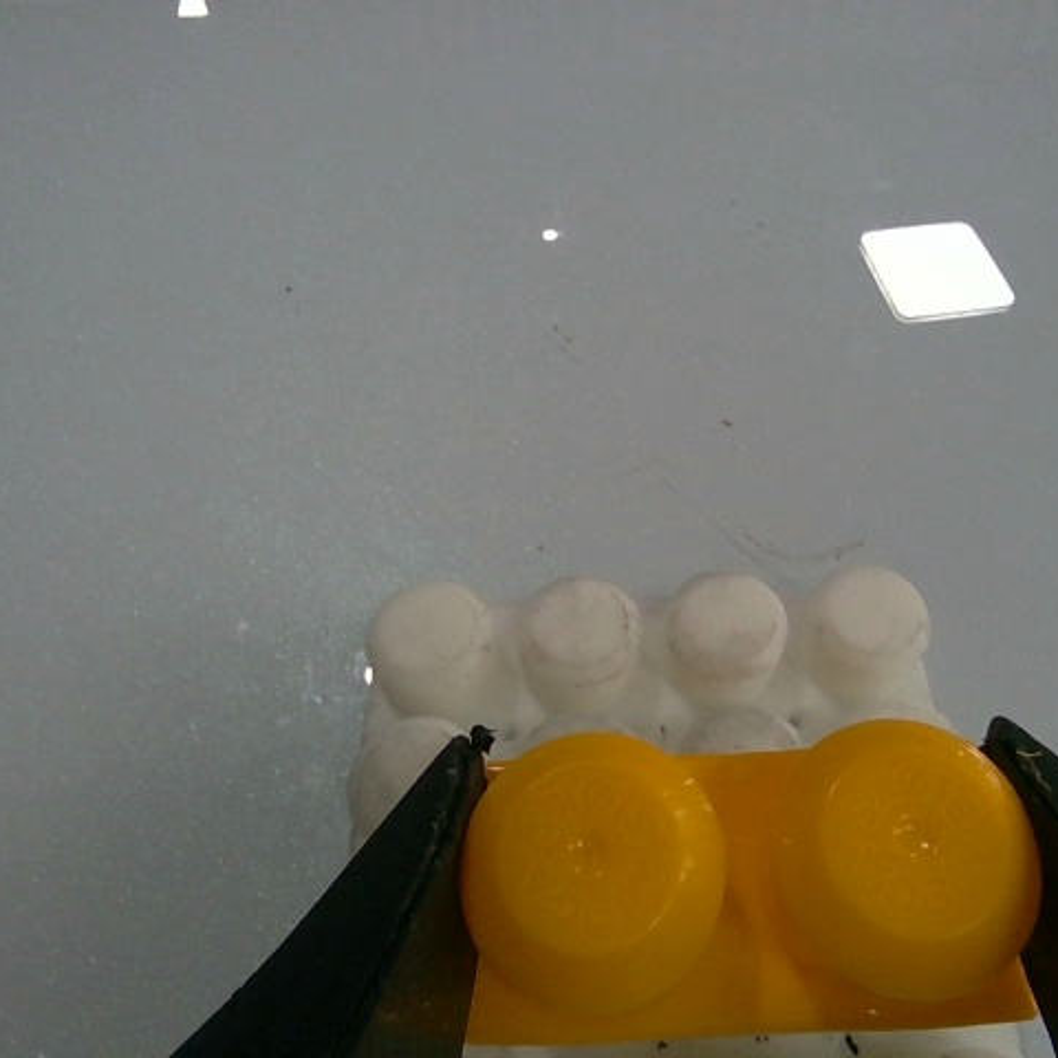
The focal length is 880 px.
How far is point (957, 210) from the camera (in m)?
0.32
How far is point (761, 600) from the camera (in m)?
0.18
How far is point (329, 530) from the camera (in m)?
0.23
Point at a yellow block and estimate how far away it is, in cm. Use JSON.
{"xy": [845, 882], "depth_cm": 8.1}
